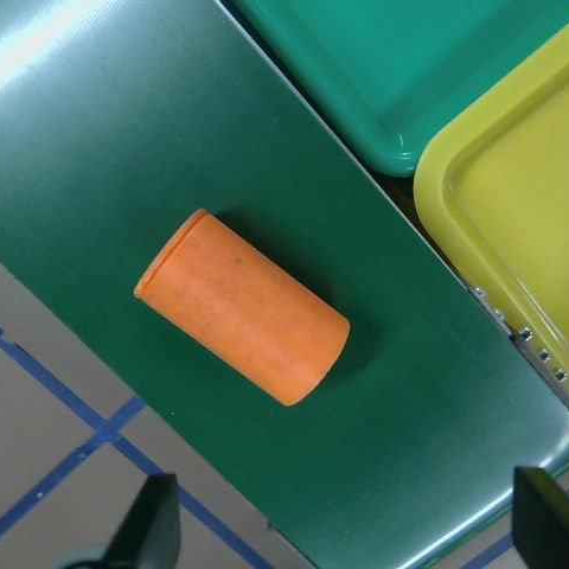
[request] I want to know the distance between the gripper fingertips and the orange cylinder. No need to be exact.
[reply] It's 9cm.
